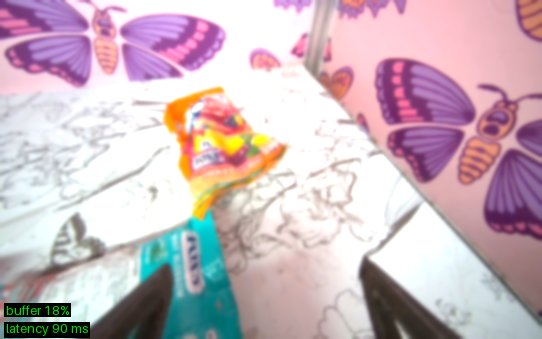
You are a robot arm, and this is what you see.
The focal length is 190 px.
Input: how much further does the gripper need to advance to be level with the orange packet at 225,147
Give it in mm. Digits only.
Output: 122
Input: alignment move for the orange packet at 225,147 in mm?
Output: left: 43 and up: 16
